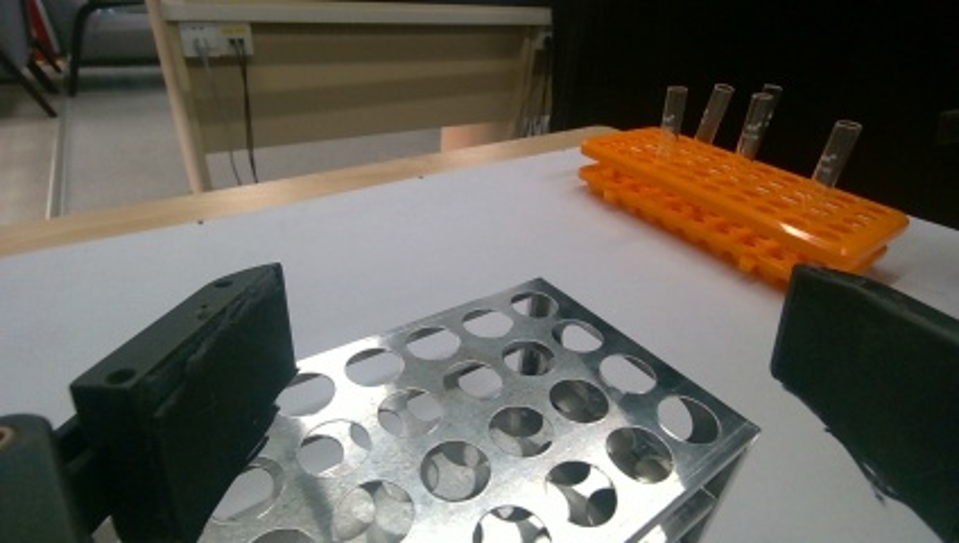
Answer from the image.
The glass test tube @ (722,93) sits 40 centimetres from the camera.
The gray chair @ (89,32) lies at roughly 309 centimetres from the camera.
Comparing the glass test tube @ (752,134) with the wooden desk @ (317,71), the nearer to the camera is the glass test tube.
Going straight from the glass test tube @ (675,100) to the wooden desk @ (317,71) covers 134 centimetres.
